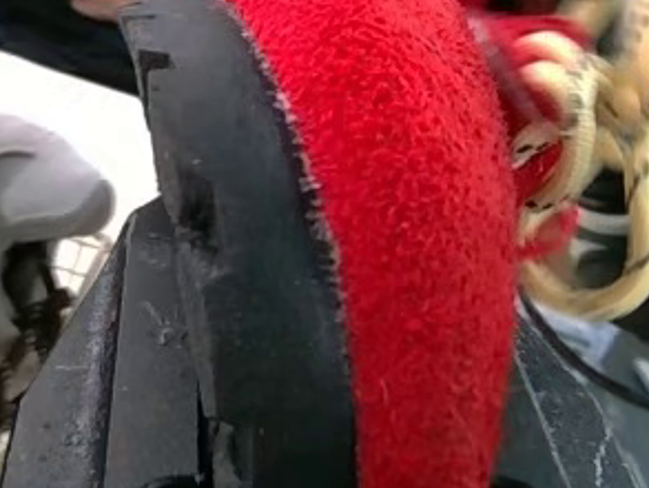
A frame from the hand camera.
1. Judging from the image, how far is the point at column 532, row 100 from the black sole at column 222, row 253?
~63mm
2. From where this photo was taken, how far away is the black sole at column 222, row 253?
~60mm
3. I'm trying to figure out if the point at column 127, row 329 or the point at column 3, row 205 is closer to the camera. Which?
the point at column 127, row 329
4. Find the distance between the point at column 421, row 200 and the point at column 134, row 320.
~27mm
5. How far away from the viewer does the point at column 29, row 296 sit?
~231mm
6. So how far away from us is the point at column 134, row 320 in this picture?
~71mm
